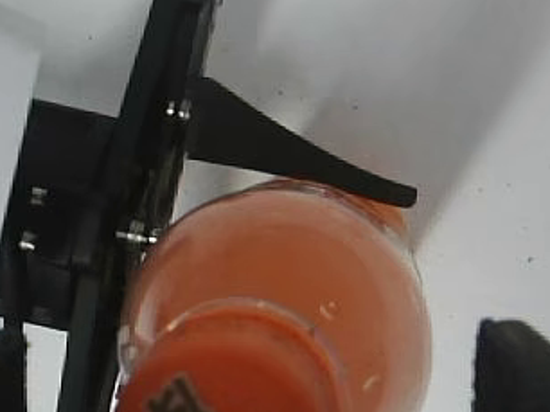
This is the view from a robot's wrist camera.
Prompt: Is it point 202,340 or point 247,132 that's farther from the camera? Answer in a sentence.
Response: That's point 247,132.

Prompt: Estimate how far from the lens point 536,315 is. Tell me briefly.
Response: Around 33.4 centimetres.

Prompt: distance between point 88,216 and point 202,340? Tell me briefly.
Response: Around 12.7 centimetres.

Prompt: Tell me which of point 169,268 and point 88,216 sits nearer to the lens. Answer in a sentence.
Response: I'd say point 169,268.

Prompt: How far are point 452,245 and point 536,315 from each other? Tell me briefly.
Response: Roughly 4.1 centimetres in a straight line.

